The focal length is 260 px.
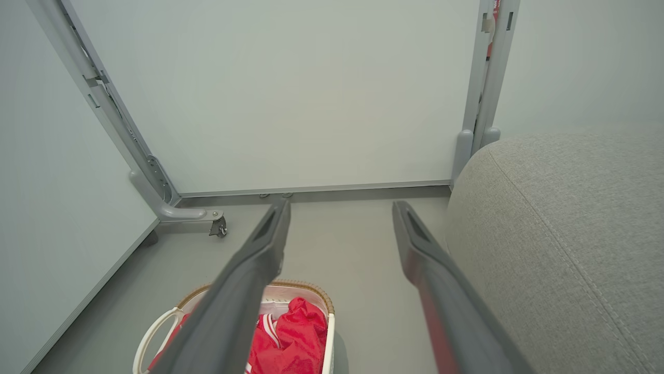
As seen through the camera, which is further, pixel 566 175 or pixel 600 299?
pixel 566 175

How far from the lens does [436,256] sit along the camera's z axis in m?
0.080

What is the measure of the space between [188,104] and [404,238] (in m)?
0.801

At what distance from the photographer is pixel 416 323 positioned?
513 millimetres

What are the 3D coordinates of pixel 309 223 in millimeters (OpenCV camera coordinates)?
(-71, 119, 808)

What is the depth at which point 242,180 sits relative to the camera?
85.0cm

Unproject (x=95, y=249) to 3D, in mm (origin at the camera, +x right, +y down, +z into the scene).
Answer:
(-587, 157, 609)

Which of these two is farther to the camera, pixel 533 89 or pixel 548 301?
pixel 533 89

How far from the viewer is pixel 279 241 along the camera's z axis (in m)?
0.094

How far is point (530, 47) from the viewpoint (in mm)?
554

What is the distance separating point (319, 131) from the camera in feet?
2.376

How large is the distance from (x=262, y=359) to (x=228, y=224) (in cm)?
56.3

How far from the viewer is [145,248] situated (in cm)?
82.5

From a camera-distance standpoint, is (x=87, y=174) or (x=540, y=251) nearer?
(x=540, y=251)

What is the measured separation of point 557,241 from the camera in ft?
0.834

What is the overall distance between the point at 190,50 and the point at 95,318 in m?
0.735

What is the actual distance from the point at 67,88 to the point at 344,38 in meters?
0.651
